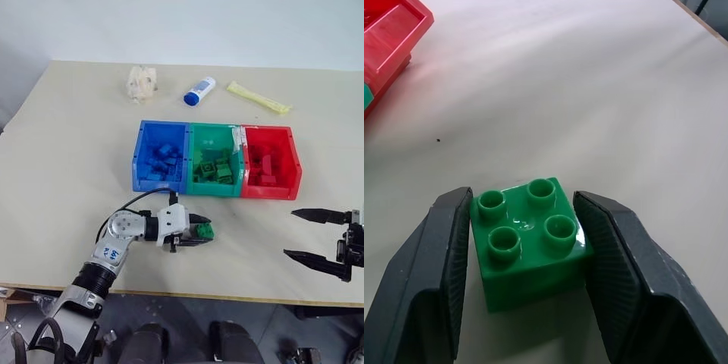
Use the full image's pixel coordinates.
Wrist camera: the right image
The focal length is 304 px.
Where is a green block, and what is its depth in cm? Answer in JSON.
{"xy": [527, 242], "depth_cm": 8.7}
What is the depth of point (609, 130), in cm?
15.2
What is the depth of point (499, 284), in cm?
8.5
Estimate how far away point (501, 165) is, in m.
0.142
